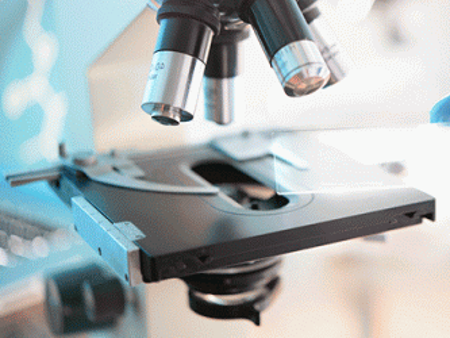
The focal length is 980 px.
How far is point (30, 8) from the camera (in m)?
0.48
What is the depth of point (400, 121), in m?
0.37
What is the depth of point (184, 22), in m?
0.33
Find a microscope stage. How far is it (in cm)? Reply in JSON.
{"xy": [230, 202], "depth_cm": 37.5}
